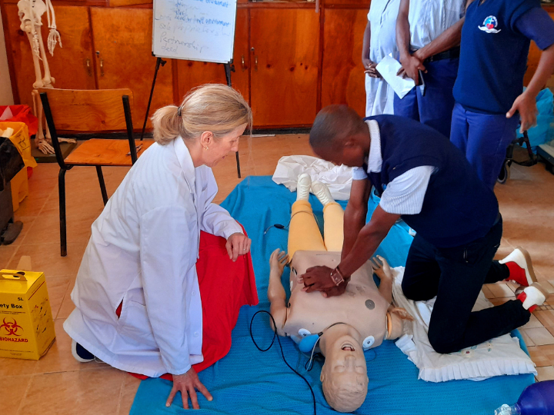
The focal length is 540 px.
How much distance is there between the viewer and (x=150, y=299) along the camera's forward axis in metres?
1.62

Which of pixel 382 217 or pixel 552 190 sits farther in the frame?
pixel 552 190

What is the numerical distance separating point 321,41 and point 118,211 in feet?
9.75

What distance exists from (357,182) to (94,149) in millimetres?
1595

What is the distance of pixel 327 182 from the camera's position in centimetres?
328

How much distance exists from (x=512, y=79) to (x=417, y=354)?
1177 mm

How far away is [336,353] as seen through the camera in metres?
1.68

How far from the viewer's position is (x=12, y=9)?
391 cm

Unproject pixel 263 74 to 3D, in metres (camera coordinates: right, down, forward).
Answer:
(-0.11, -1.06, 4.28)

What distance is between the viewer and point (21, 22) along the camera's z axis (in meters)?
3.83

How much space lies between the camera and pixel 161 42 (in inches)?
134

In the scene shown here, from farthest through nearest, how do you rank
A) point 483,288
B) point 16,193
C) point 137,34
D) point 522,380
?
point 137,34
point 16,193
point 483,288
point 522,380

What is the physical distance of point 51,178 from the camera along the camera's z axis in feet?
11.6

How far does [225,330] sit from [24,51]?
10.2ft

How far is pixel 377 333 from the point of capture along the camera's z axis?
189cm

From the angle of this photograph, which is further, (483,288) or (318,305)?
(483,288)

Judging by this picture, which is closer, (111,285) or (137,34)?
(111,285)

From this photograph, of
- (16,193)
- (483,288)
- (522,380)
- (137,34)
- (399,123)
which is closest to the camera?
(399,123)

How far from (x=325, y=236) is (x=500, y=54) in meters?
1.07

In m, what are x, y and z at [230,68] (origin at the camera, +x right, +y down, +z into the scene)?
(-0.30, -0.89, 3.46)

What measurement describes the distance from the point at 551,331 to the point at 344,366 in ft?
3.32

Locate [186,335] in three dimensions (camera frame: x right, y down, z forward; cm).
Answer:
(-29, 41, 175)

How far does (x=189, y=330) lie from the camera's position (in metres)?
1.76
